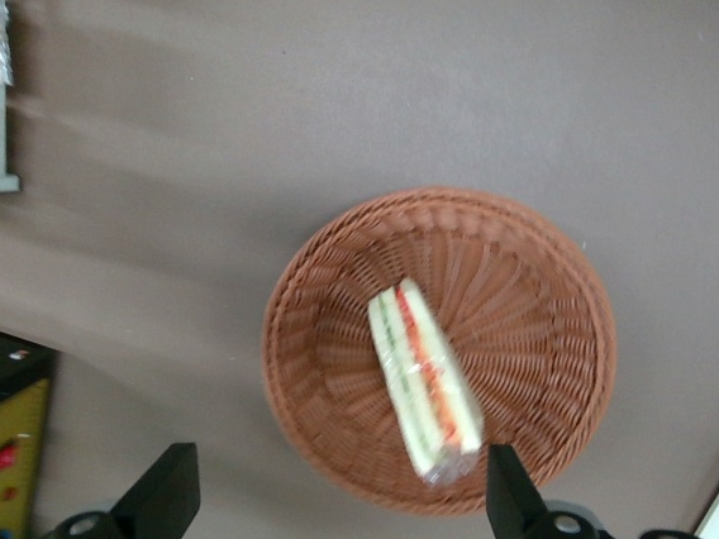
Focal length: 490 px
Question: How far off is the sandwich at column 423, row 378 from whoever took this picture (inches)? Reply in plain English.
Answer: 14.6 inches or so.

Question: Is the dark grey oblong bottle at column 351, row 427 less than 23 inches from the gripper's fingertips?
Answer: I can't find the dark grey oblong bottle in this picture.

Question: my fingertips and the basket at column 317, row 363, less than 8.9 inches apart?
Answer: no

